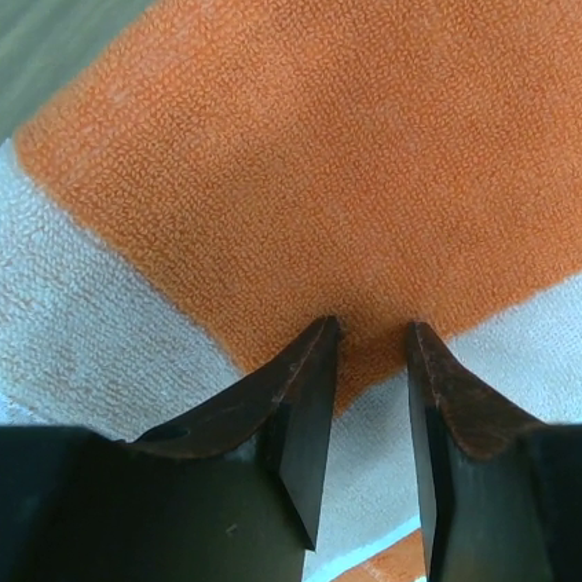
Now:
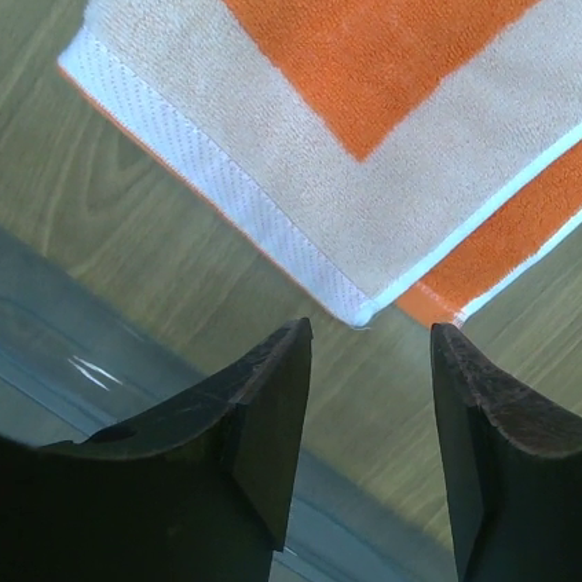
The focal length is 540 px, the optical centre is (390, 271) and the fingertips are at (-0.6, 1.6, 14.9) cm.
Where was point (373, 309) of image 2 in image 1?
out of view
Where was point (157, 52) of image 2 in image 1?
[9, 344]
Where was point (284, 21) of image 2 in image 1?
[218, 273]
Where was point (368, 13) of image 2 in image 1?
[336, 274]
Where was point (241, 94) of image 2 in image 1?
[142, 371]
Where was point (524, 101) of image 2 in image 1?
[519, 388]
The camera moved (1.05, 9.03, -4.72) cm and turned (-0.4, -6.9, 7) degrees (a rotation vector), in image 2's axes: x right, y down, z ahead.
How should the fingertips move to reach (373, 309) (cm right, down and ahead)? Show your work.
Match in image 1: out of view, so can't triangulate
Estimated depth ≈ 22.3 cm
Right of the camera = (x - centre x) * depth / focal length = (373 - 390) * 22.3 / 540 = -0.7 cm
Down from the camera = (y - centre y) * depth / focal length = (309 - 271) * 22.3 / 540 = 1.6 cm
From the fingertips = (right, down, depth) - fingertips = (-0.7, 1.6, 22.3) - (-0.6, 1.6, 14.9) = (-0.1, 0.0, 7.4) cm
If I closed now, would that point be between the fingertips? no
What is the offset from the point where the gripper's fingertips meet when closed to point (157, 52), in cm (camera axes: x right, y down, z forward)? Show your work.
Match in image 1: (9, 344)
Lens distortion: small
With the camera's turn undone = (9, 344) rotated by (0.4, 6.9, -7) degrees = (110, 374)
Shift in y = 374 - 52 = 322 px
Pixels from centre = 374 - 271 = 103 px
Depth = (focal length * move down - pixels from centre * move ahead) / shift = (540 * 9.03 - 103 * (-4.72)) / 322 = (4876.2 - (-486.16)) / 322 = 5362.36 / 322 = 16.7 cm
Right of the camera = (x - centre x) * depth / focal length = (157 - 390) * 16.7 / 540 = -7.2 cm
Down from the camera = (y - centre y) * depth / focal length = (52 - 271) * 16.7 / 540 = -6.8 cm
From the fingertips = (right, down, depth) - fingertips = (-7.2, -6.8, 16.7) - (-0.6, 1.6, 14.9) = (-6.6, -8.4, 1.8) cm
If I closed now, would that point be between the fingertips? no
